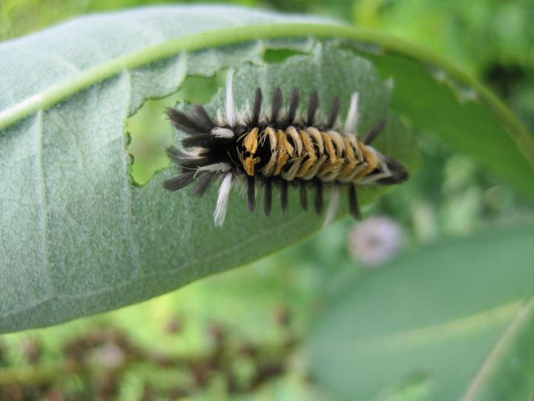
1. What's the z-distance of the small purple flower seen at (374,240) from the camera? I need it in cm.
about 32.3 cm
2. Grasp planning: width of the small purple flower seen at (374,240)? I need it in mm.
about 20 mm
